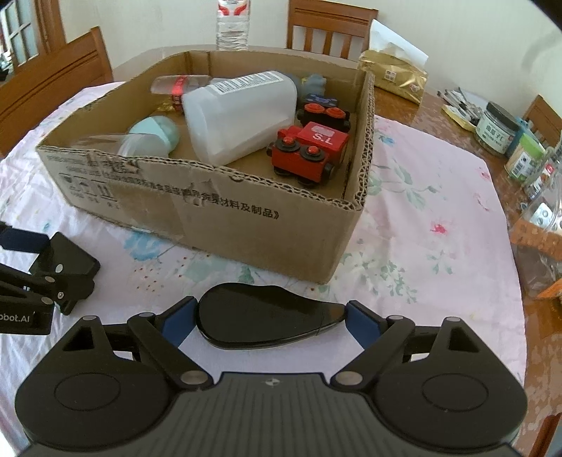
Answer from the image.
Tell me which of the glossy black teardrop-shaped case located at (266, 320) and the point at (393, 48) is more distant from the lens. The point at (393, 48), I'd say.
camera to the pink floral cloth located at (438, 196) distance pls Approximately 22.8 centimeters.
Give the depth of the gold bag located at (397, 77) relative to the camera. Looks like 35.1 centimeters.
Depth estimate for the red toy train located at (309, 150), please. It's roughly 17.3 centimeters from the lens.
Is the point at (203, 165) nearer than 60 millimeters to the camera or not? No
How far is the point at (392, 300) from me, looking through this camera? Looks like 16.4 centimeters.
